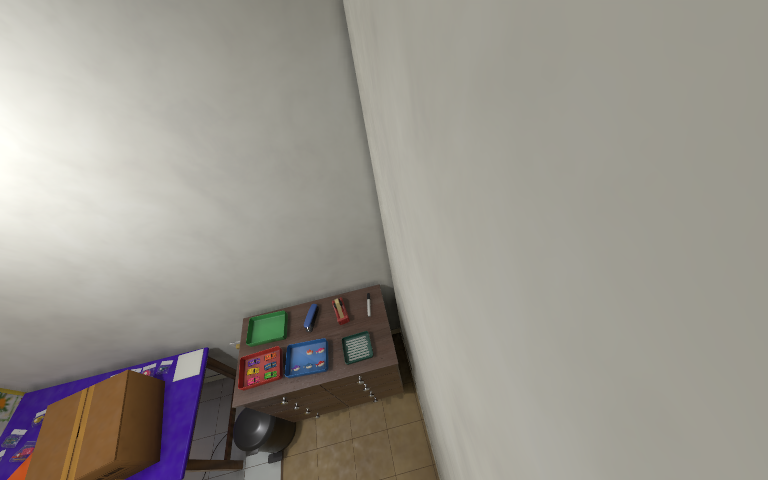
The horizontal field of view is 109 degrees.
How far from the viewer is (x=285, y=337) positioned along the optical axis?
4.732ft

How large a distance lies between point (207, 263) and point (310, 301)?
0.591 metres

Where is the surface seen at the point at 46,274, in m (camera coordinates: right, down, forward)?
(-1.295, 0.132, 1.053)

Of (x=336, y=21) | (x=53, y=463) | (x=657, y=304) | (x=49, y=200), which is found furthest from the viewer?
(x=53, y=463)

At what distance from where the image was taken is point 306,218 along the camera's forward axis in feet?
3.678

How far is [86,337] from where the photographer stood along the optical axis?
1.405m

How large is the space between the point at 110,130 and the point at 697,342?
1103mm

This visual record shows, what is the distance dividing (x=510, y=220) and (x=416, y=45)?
0.162 m

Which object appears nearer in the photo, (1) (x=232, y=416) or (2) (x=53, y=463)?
(2) (x=53, y=463)

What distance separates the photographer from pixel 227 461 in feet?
5.465

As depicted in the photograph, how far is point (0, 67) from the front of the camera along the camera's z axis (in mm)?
605

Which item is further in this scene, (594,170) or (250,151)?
(250,151)

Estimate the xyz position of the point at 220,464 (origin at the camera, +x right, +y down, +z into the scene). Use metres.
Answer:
(-0.955, 1.311, 1.603)

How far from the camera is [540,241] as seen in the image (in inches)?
4.54

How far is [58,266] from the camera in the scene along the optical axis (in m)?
1.037

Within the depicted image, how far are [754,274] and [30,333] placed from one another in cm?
217.1

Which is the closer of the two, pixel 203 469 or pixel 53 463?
pixel 53 463

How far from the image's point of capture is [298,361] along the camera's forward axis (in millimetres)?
1370

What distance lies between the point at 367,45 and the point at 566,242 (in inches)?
18.71

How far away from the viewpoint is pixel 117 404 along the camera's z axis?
1.287 metres

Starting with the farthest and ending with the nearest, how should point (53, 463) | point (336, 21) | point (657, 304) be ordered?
point (53, 463)
point (336, 21)
point (657, 304)

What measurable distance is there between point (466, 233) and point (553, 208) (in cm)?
9.8

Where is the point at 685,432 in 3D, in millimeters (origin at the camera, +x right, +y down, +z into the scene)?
(80, 51, 73)
